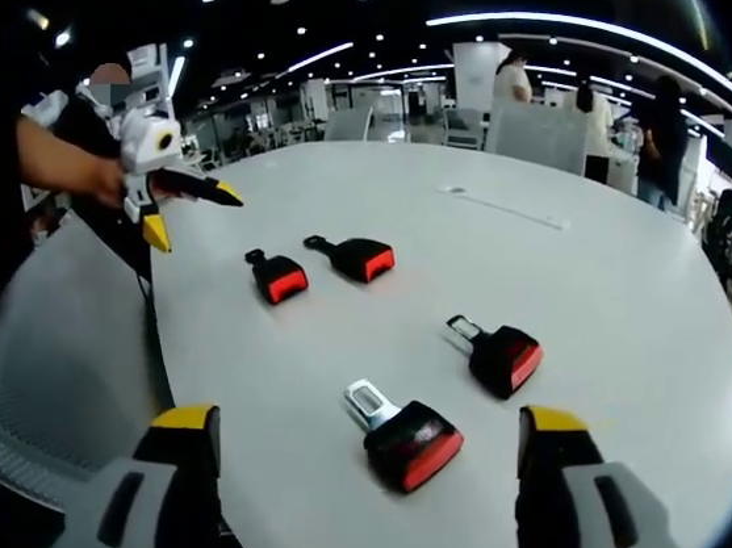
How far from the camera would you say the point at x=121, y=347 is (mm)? 212 millimetres
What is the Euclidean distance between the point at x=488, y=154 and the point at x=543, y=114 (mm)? 313 millimetres
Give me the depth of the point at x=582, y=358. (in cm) 19.6 centimetres
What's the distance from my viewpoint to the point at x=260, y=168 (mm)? 1078 millimetres
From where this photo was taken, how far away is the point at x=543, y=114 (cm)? 80.0 centimetres
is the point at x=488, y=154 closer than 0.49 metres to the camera no
